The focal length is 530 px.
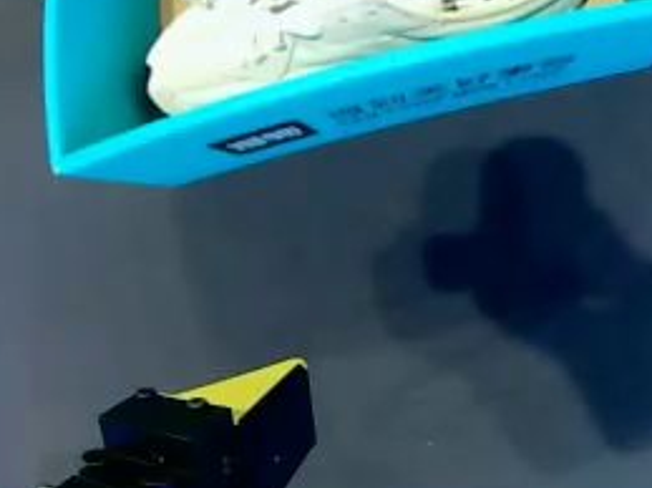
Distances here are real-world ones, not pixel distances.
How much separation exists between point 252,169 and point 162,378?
18.6 centimetres

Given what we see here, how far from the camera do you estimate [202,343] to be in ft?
1.32

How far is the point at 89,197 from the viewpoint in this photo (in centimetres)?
42.1

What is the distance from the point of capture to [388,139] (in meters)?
0.36

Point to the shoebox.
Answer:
[396, 99]

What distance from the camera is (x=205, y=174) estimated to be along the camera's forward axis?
0.38 meters

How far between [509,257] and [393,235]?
0.265 feet

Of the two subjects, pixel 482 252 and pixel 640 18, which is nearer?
pixel 640 18

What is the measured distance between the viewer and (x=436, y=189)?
0.35 metres

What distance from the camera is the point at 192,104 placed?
323 mm

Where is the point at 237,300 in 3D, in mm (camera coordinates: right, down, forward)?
(-67, 42, 392)

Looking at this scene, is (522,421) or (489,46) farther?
(522,421)

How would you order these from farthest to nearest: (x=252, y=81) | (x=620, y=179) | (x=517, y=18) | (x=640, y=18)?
(x=620, y=179) > (x=252, y=81) > (x=517, y=18) > (x=640, y=18)

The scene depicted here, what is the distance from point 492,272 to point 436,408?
4.22 inches

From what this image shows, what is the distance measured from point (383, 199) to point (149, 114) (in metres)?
0.18

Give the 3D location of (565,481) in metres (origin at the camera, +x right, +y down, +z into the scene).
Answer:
(0.166, 0.188, 0.346)

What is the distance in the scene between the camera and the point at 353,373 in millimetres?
376

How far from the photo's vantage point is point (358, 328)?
372mm
